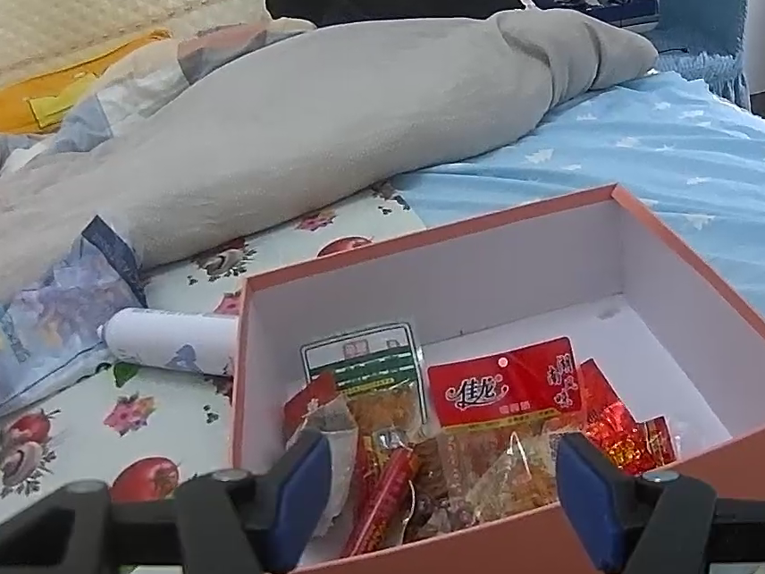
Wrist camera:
Question: Taking max over x of the image's centre point and the red packet at pixel (x=505, y=393), which would be picked, the centre or the object?
Answer: the object

Question: To centre the orange box at pixel (x=728, y=308) in the photo, should the camera be panned right or left?
Answer: right

Question: To fix the centring error on the orange box at pixel (x=728, y=308), should the camera be rotated left or right?
Answer: right

Question: If a divider were set up midway between the red packet at pixel (x=505, y=393) and the green-and-white packet at pixel (x=366, y=367), which compartment would the green-and-white packet at pixel (x=366, y=367) end up in, from the camera's view: left or right?
Answer: left

